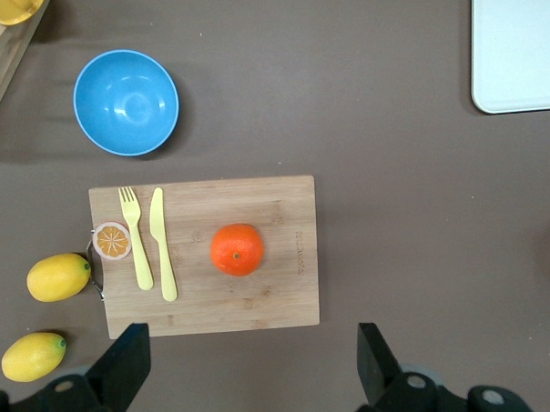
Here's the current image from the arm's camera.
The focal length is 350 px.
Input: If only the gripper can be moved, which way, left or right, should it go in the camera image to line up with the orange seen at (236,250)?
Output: left
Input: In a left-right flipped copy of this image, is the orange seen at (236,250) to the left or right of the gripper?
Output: right
